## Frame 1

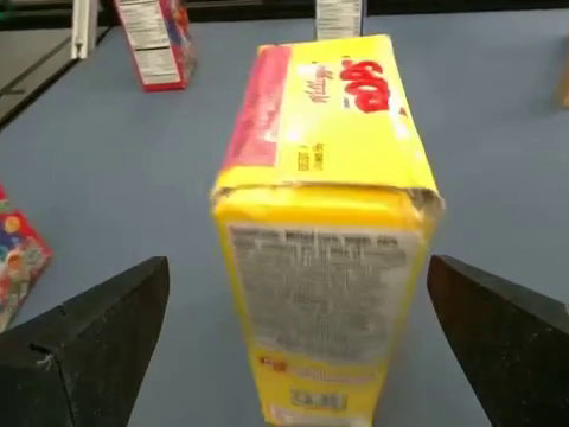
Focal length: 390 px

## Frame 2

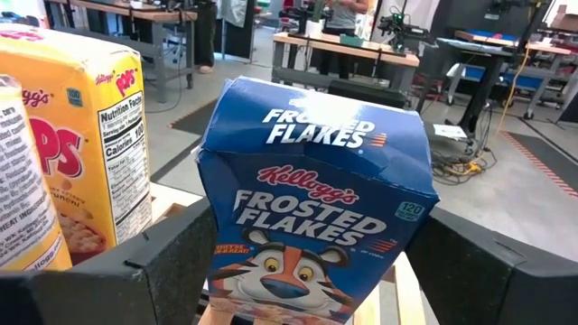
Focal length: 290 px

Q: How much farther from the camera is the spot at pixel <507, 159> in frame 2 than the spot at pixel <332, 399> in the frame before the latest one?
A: 2661 mm
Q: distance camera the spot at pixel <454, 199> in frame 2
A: 2082 mm
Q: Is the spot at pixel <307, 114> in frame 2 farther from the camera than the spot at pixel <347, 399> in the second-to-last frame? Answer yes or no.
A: no
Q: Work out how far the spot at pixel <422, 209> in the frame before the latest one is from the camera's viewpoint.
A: 70 mm
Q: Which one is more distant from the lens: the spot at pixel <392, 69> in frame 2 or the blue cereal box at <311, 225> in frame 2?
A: the spot at pixel <392, 69> in frame 2
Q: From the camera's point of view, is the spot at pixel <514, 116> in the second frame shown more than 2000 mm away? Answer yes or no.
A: yes
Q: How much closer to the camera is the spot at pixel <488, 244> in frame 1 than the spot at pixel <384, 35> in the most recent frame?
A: 2474 mm
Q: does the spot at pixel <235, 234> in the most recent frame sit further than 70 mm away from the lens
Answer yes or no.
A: yes
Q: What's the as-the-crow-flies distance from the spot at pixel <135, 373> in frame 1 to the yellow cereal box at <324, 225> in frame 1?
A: 54 mm
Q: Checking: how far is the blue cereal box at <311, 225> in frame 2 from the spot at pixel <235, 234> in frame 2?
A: 26 mm
